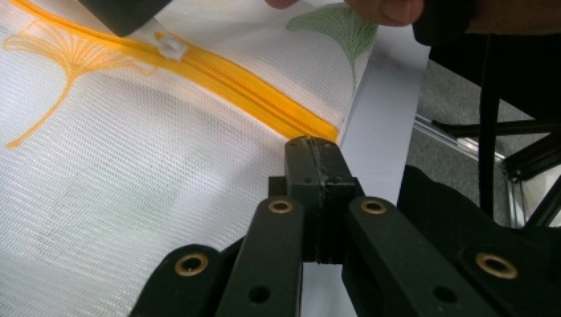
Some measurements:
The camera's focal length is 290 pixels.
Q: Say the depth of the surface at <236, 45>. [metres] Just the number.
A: 0.122
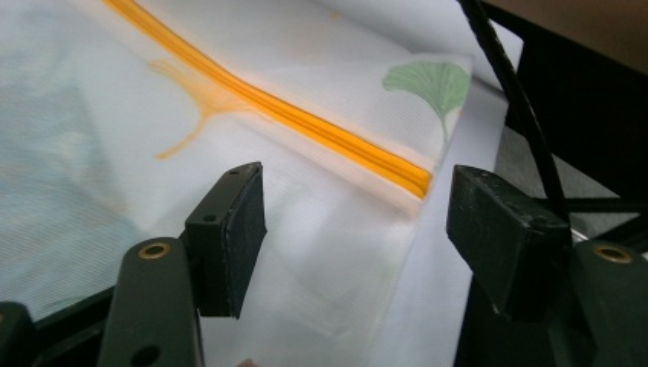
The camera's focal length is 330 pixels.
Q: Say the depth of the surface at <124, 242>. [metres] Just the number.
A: 0.101
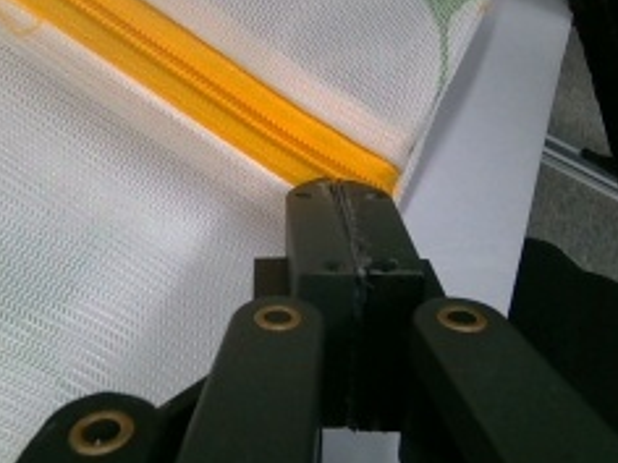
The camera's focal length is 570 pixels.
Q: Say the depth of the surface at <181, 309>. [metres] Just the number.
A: 0.100
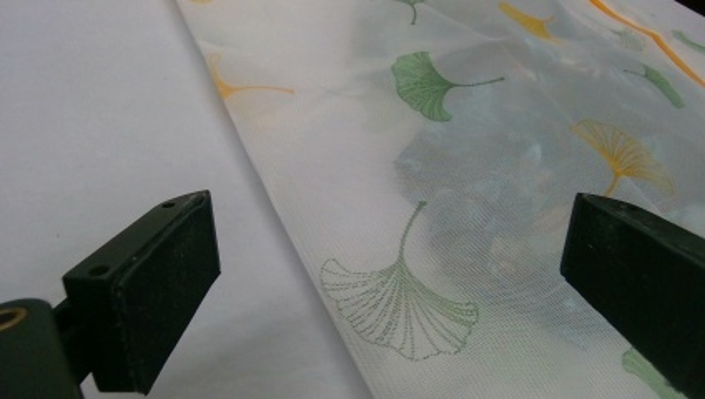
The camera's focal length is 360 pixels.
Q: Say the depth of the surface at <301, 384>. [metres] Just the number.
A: 0.112
